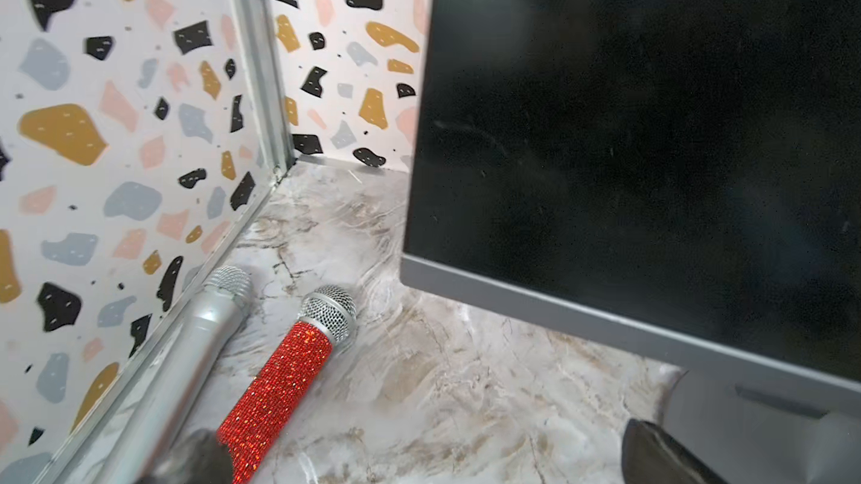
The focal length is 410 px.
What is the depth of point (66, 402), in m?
0.352
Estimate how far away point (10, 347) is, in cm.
30.4
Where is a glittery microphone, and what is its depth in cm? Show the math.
Position in the image: (250, 429)
Edge pixels: (254, 379), (296, 406)
Size in pixels = sqrt((296 - 254)^2 + (406 - 379)^2) = 50 px
Real size: about 3.6 cm
Distance from the camera = focal length * real size / size in pixels = 410 * 3.6 / 50 = 29.5 cm
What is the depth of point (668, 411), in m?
0.339
